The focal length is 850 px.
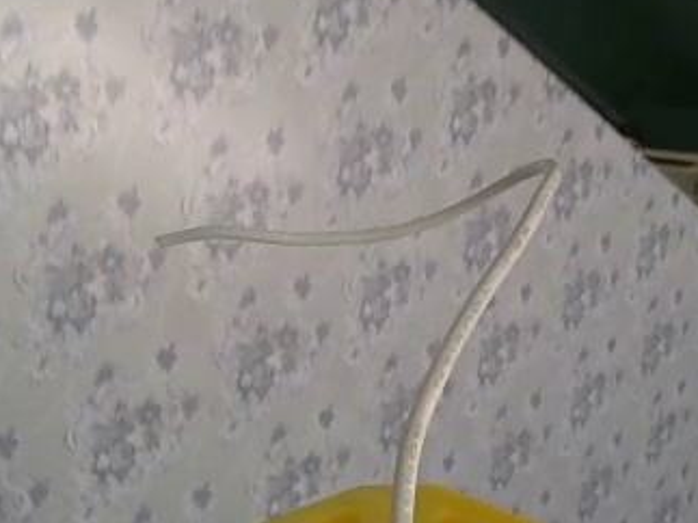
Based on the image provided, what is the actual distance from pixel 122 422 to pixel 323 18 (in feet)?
0.789

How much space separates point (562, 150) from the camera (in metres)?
0.590

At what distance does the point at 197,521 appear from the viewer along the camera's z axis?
19.24 inches

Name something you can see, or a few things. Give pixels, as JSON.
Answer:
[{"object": "single white cable", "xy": [474, 303]}]

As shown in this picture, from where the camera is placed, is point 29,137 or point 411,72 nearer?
point 29,137

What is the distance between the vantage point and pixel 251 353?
484mm

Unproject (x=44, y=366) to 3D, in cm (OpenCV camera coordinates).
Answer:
(-14.7, 5.0, 42.0)

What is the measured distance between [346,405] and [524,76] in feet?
0.797

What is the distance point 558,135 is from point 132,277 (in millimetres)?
311

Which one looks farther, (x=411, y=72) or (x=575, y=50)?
(x=575, y=50)

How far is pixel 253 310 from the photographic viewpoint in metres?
0.479

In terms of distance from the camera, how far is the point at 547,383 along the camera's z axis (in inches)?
24.98

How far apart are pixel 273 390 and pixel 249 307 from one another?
54 millimetres

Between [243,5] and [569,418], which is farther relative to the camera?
[569,418]

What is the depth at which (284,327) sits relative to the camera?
0.493 m

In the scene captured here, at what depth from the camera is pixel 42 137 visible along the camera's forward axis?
1.294 feet

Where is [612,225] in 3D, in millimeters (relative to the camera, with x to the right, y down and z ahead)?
(201, -27, 638)

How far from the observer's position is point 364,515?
0.084m
